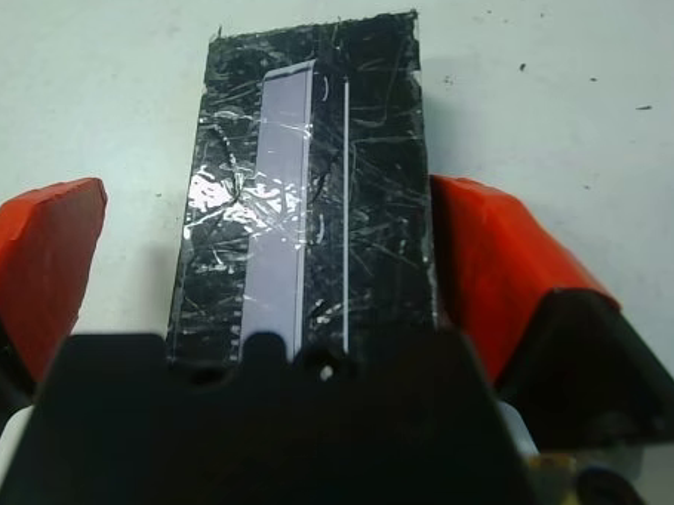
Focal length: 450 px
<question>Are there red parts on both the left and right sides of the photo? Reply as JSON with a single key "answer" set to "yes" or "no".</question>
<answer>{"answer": "yes"}</answer>
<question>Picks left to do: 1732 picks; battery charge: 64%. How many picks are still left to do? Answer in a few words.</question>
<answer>1732 picks</answer>
<question>How far is the spot at (x=308, y=200) from where the picture was taken? No need to be exact.</question>
<answer>The spot at (x=308, y=200) lies at roughly 107 millimetres from the camera.</answer>
<question>Depth estimate for the spot at pixel (x=522, y=150), please. No need to be exact.</question>
<answer>The estimated depth of the spot at pixel (x=522, y=150) from the camera is 148 millimetres.</answer>
<question>How far is the spot at pixel (x=511, y=236) from where the picture was taken? No need to be exact.</question>
<answer>The spot at pixel (x=511, y=236) sits 90 millimetres from the camera.</answer>
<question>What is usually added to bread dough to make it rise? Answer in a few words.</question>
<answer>Yeast</answer>
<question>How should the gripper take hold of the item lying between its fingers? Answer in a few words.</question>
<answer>Close gently on its two long sides.</answer>
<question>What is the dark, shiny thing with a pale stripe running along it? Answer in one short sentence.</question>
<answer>It is a rectangular block with a scratched, glossy black covering.</answer>
<question>In this picture, how far from the camera is the spot at pixel (x=157, y=117)? No need to be exact.</question>
<answer>The z-distance from the camera to the spot at pixel (x=157, y=117) is 159 millimetres.</answer>
